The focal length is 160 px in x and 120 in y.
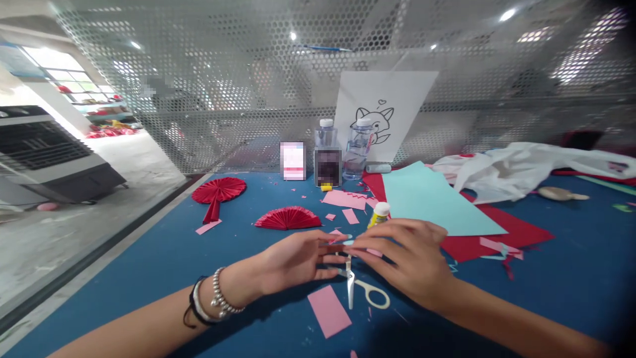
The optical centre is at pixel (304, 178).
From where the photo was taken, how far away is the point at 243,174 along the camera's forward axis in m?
0.574

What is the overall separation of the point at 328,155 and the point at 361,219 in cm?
23.0

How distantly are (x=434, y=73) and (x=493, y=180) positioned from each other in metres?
0.374

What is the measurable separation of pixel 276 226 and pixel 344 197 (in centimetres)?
20.4

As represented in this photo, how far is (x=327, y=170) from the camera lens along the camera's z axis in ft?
1.427

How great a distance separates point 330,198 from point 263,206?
180mm

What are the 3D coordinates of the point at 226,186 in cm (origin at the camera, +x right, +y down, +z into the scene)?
(-23.9, 3.2, 47.5)

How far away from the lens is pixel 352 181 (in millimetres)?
500

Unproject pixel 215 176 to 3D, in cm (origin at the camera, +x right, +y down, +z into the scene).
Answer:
(-33.0, -1.3, 57.5)

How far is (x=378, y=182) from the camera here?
47.9 centimetres

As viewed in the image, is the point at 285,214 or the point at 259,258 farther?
the point at 285,214

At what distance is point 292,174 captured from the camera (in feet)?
1.740

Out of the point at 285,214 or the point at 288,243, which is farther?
the point at 285,214

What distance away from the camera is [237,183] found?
0.496 m

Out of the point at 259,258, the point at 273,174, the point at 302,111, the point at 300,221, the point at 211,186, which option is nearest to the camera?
the point at 259,258

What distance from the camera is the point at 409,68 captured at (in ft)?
1.112

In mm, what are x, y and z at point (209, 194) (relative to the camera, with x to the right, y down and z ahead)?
(-269, 61, 440)

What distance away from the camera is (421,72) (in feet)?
1.120

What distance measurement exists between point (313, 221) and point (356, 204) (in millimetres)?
131

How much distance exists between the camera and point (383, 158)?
519mm

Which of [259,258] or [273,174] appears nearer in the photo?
[259,258]

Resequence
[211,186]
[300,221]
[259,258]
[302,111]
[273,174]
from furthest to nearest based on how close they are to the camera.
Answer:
[273,174], [211,186], [302,111], [300,221], [259,258]

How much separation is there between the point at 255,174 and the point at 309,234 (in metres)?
0.430
